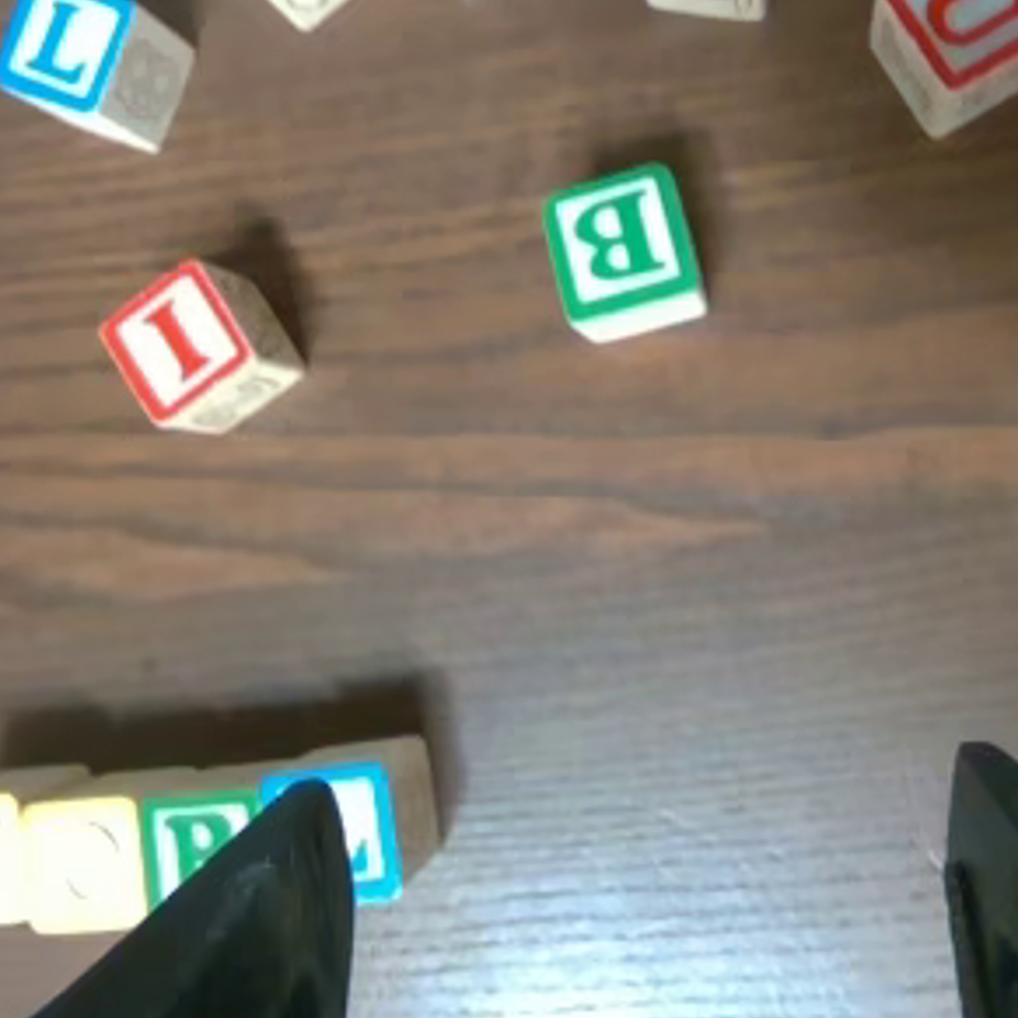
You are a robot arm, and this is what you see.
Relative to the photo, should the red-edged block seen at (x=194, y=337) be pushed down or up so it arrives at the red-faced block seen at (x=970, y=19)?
up
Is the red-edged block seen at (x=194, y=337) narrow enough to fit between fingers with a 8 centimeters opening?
yes
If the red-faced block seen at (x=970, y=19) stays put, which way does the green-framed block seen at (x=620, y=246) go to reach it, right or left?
right
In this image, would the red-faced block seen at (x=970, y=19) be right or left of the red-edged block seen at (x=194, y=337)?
right
